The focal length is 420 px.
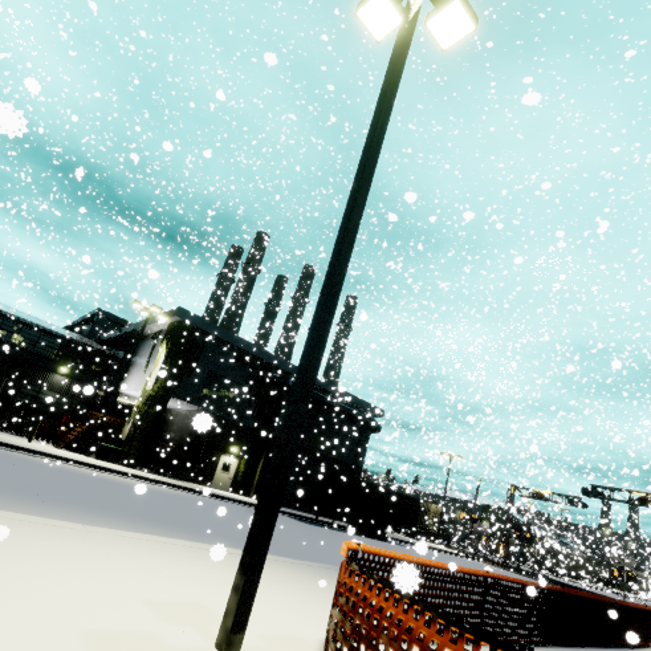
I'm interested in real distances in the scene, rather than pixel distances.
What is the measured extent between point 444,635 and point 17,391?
118ft

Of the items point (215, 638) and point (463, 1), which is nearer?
point (215, 638)

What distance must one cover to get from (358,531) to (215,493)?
12.0 metres

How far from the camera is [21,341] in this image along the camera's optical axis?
30.7 metres

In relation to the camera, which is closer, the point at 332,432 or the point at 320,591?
the point at 320,591

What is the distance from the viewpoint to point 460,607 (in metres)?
6.55

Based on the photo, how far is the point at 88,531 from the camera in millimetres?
6734

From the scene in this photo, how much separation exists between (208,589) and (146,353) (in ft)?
98.2

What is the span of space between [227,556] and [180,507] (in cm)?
907

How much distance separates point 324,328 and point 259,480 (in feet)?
96.7

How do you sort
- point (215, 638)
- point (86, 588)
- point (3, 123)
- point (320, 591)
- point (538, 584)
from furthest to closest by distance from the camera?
1. point (538, 584)
2. point (320, 591)
3. point (86, 588)
4. point (215, 638)
5. point (3, 123)

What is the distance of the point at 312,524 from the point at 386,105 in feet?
85.5

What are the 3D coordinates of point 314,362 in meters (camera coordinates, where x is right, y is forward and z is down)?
(-0.12, 4.71, 0.43)

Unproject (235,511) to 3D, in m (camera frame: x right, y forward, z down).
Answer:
(-4.51, 20.62, 9.31)

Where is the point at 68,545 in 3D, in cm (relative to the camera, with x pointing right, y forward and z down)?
(-353, 559, 303)

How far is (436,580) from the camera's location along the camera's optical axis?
625 cm

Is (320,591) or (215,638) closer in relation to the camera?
(215,638)

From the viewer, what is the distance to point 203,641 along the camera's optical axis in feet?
12.5

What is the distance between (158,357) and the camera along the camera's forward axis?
28037mm

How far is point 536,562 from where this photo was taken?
73.0 meters

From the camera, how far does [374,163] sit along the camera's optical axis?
5.81m

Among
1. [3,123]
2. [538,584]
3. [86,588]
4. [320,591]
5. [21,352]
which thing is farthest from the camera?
[21,352]

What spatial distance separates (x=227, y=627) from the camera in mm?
3724
